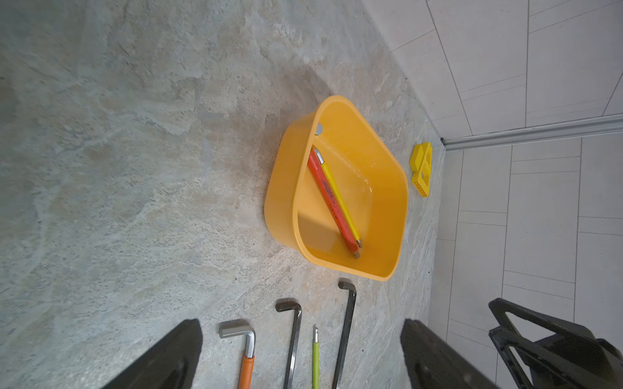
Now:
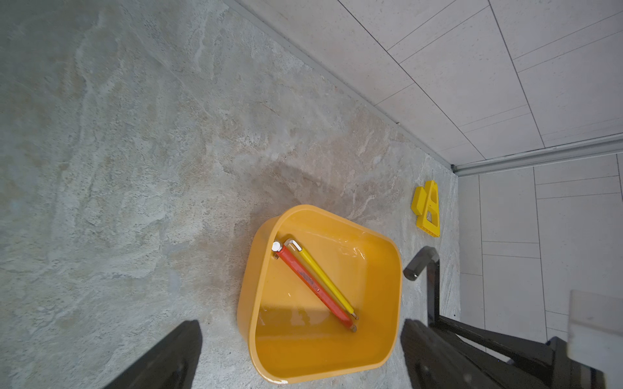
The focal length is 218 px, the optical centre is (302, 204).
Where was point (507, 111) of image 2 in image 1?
[507, 79]
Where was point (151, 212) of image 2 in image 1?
[188, 66]
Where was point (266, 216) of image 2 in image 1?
[295, 119]
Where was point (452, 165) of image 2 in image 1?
[441, 138]
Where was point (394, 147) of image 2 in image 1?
[402, 98]
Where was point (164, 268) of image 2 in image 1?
[198, 133]
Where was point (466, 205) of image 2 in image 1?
[449, 177]
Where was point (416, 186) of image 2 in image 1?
[415, 144]
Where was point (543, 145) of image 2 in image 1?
[525, 124]
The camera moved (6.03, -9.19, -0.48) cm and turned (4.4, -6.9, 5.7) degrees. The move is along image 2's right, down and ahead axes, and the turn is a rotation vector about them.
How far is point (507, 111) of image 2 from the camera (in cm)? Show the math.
In image 1: (507, 79)
Lens distortion: small, but non-square pixels can throw off triangulation
Estimated depth: about 45.8 cm
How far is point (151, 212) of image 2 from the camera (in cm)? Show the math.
In image 1: (188, 66)
Lens distortion: small, but non-square pixels can throw off triangulation
Estimated depth: about 20.5 cm
